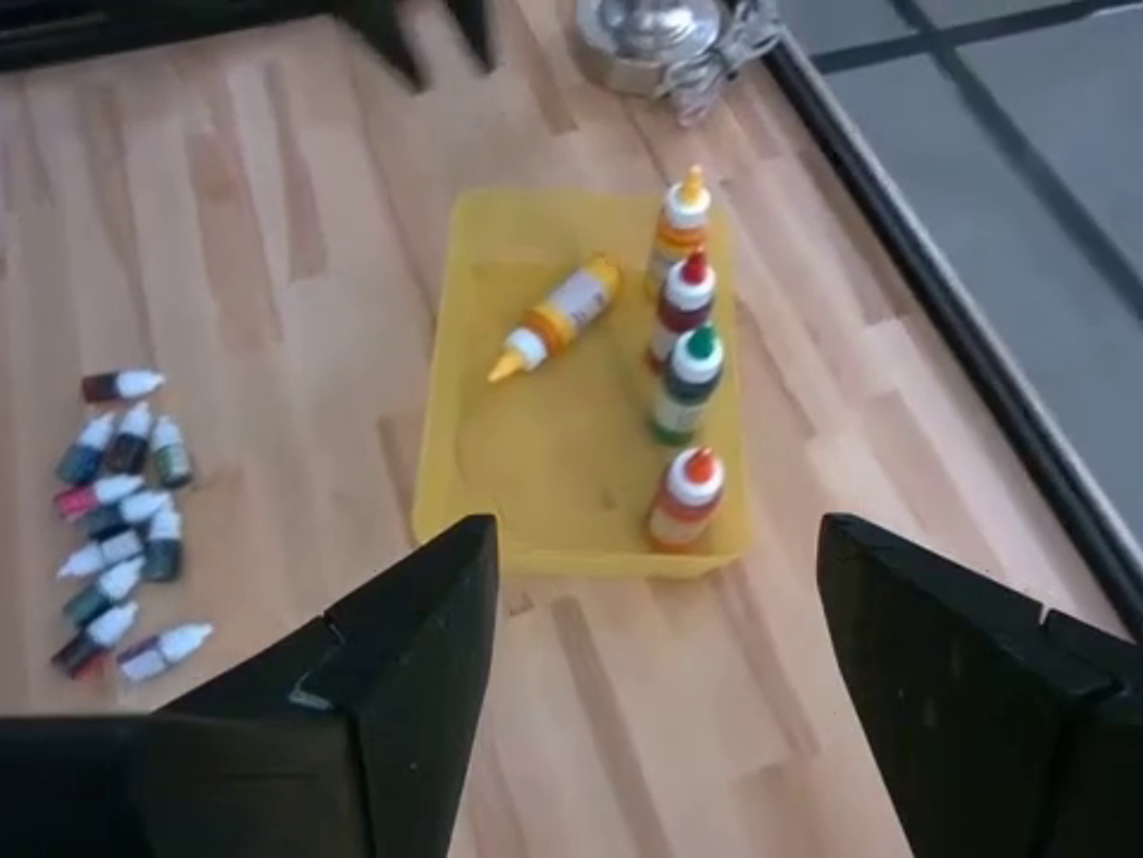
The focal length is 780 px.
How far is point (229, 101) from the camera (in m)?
0.63
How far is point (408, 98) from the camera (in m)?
0.65
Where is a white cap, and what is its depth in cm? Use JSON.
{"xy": [110, 628], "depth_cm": 43.3}
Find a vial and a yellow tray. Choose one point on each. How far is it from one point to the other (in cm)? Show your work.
Vial: pixel (77, 465), depth ≈ 47.0 cm
Yellow tray: pixel (544, 456), depth ≈ 51.0 cm
Gap across the image ≈ 28.4 cm
Depth gap = 51.0 - 47.0 = 4.0 cm
Straight-line distance = √(gap across the image² + depth gap²) = √(28.4² + 4.0²) = 28.7 cm
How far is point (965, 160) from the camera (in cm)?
182.4
